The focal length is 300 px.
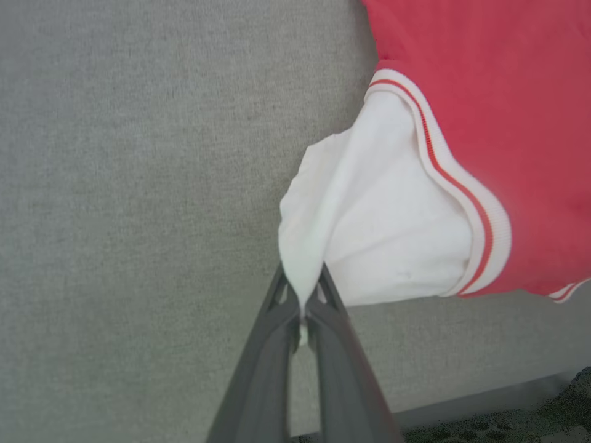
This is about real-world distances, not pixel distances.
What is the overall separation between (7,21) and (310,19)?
0.201 m

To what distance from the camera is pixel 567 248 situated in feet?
0.532

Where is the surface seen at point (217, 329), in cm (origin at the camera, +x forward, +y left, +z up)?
(17.2, 4.4, -6.0)

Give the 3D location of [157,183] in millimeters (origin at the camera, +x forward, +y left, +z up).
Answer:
(178, 80, 23)

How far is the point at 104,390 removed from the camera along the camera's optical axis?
0.553ft

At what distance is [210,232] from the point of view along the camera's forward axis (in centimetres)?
17.5

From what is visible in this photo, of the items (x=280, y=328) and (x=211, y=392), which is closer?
(x=280, y=328)

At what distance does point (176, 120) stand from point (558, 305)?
26.1 centimetres

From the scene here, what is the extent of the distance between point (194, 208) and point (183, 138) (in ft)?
0.143

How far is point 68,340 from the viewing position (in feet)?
0.557

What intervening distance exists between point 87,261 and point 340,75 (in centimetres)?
18.7

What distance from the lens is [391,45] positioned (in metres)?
0.180

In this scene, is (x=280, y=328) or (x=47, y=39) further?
(x=47, y=39)

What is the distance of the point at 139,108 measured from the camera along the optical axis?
0.187 meters

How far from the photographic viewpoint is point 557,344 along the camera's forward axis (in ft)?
0.584

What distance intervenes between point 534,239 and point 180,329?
20.2 cm

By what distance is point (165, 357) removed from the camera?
0.561 feet

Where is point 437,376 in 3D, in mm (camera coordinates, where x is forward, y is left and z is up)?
(174, -83, -91)

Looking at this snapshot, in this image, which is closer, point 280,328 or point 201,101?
point 280,328

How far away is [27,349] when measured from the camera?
16.9 cm

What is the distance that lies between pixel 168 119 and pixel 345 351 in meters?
0.174
